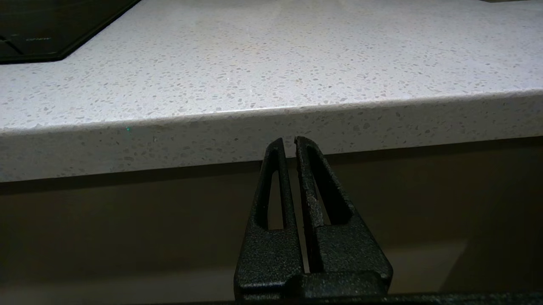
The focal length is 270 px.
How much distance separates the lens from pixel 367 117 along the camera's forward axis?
0.18 meters

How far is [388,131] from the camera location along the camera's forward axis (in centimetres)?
18.9

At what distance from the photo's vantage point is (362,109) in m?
0.18

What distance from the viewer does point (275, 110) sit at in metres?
0.17

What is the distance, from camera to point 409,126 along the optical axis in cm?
18.8

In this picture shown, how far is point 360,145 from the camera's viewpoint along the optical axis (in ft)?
0.63

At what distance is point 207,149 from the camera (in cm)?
17.8

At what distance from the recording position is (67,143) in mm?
170

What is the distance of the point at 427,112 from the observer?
0.603 feet
